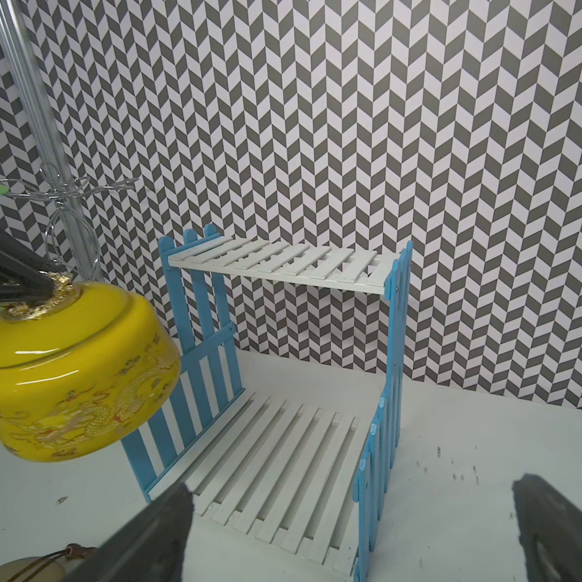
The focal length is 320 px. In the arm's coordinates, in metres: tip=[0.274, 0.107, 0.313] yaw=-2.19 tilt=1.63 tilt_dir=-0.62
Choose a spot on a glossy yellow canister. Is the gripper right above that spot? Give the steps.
Glossy yellow canister: pixel (72, 372)
Spot straight below the gripper: below the picture
Offset right in the picture ≈ -0.188 m
Offset up in the picture ≈ 0.123 m
Picture right, in the arm's axes = (cos(yaw), sin(yaw)) = (cos(-2.19), sin(-2.19)) = (-0.580, -0.814)
Picture up, in the arm's axes = (-sin(yaw), cos(yaw)) = (0.814, -0.580)
Move = offset right * picture right + offset up * picture up = -0.188 * (-0.580, -0.814) + 0.123 * (0.814, -0.580) = (0.209, 0.082) m
Goal = tip + move = (0.274, 0.107) + (0.209, 0.082) = (0.483, 0.189) m
Distance to move = sqrt(0.209^2 + 0.082^2) = 0.225 m
Lined up (within 0.02 m)? 0.225 >= 0.02, so no
